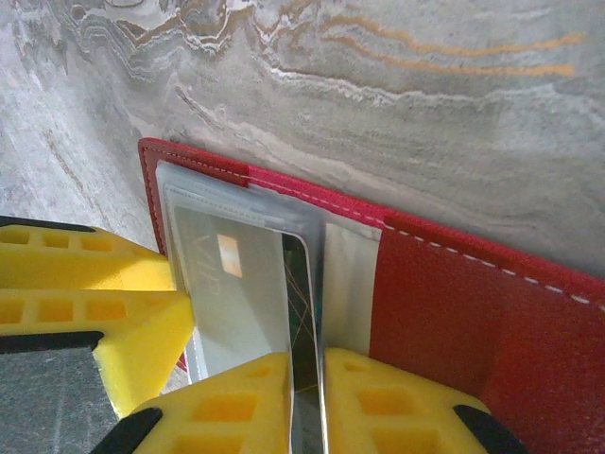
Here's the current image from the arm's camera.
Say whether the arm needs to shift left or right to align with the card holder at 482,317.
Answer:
It's right for the card holder at 482,317.
